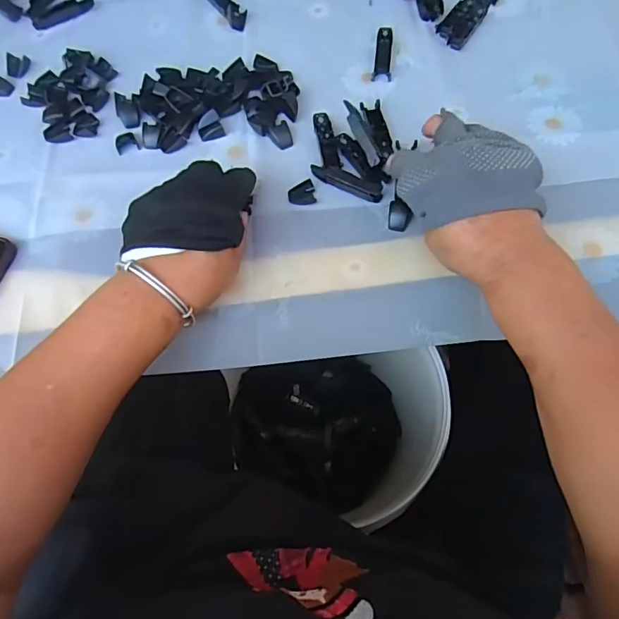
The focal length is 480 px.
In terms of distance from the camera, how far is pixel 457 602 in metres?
0.25

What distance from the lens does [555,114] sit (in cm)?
43.4

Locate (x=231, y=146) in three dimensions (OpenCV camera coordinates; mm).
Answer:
(-70, -146, 431)

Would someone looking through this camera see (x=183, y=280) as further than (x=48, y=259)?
No

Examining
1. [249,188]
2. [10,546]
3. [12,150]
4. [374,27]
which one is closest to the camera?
[10,546]

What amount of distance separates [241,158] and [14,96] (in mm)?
232

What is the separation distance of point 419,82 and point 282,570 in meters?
0.42

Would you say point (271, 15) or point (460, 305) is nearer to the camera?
point (460, 305)

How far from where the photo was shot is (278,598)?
0.770 feet

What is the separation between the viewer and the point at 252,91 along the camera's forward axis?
17.40 inches

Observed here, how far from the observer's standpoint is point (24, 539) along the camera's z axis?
10.38 inches

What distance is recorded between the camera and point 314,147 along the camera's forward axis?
424 millimetres

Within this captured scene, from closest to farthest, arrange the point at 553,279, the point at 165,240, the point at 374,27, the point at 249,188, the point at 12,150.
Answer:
the point at 553,279, the point at 165,240, the point at 249,188, the point at 12,150, the point at 374,27

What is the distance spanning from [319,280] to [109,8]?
1.256 feet

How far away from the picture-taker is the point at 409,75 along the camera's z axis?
17.97 inches

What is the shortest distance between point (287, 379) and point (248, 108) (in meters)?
0.42

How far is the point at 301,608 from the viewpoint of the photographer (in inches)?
8.93

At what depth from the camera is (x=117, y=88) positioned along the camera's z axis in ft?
1.49

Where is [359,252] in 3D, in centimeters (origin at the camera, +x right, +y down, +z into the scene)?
(4.1, -4.6, 38.8)

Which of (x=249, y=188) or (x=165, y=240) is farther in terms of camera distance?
(x=249, y=188)

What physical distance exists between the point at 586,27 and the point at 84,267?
1.729 ft

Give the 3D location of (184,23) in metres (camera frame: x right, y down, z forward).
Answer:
(-0.128, -0.293, 0.492)

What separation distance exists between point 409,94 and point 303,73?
0.10m
